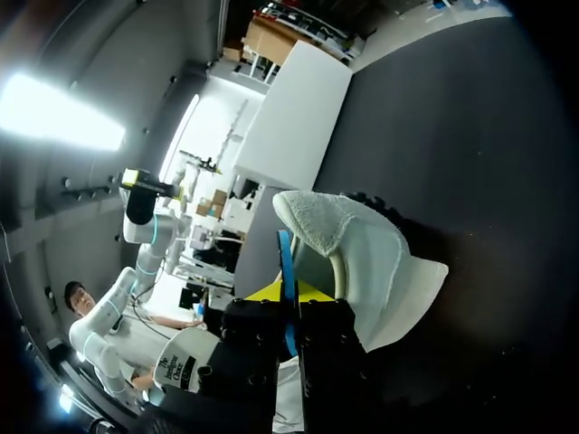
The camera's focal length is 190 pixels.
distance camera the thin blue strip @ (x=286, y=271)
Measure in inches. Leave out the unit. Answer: 4.0
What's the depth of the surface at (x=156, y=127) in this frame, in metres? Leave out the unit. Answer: 3.601
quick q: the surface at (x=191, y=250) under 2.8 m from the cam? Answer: no
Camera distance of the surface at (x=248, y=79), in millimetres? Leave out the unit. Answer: 3998
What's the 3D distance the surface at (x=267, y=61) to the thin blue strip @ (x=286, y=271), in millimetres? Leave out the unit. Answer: 4835
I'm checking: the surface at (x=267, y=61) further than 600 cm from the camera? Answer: no
